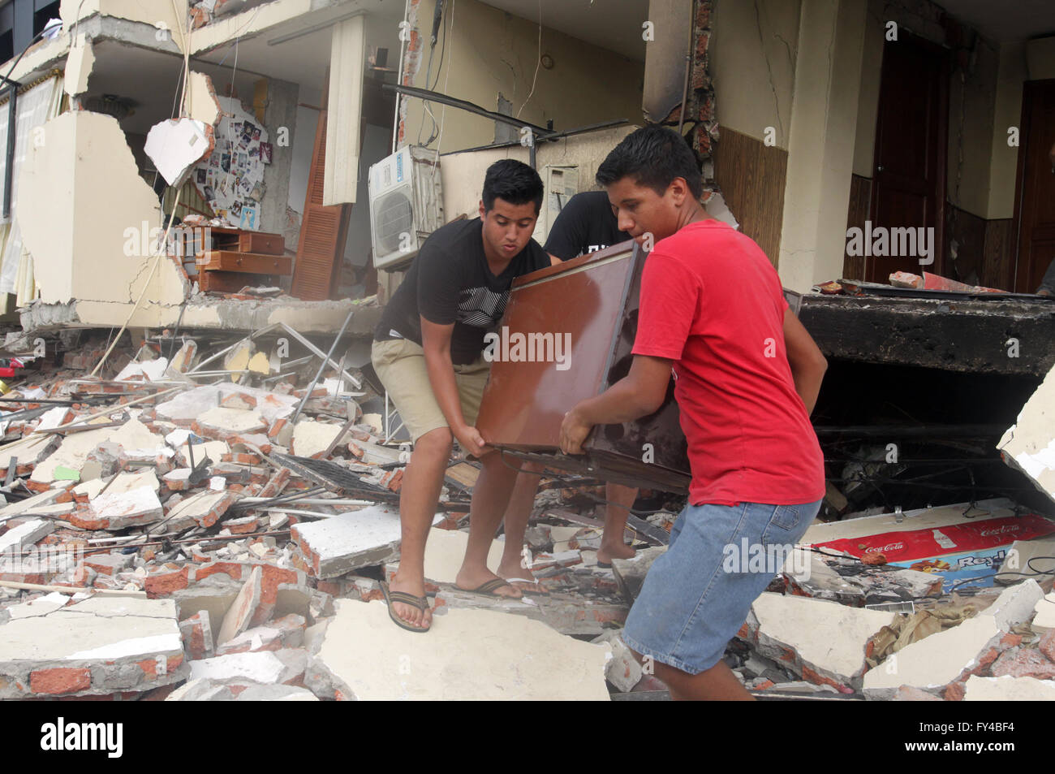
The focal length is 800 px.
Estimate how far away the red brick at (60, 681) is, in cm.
241.4
